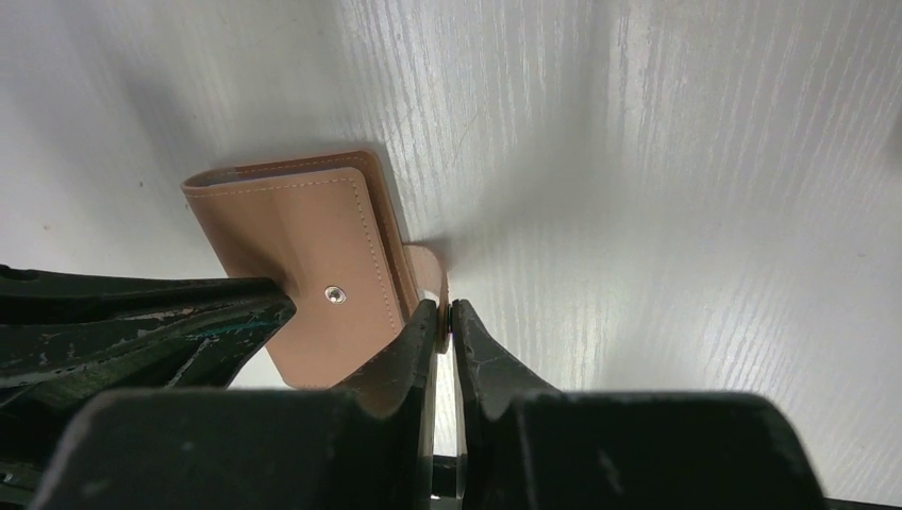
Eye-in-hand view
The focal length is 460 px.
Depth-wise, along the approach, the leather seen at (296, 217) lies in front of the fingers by 1.4 inches.
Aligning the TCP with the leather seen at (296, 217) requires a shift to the left.
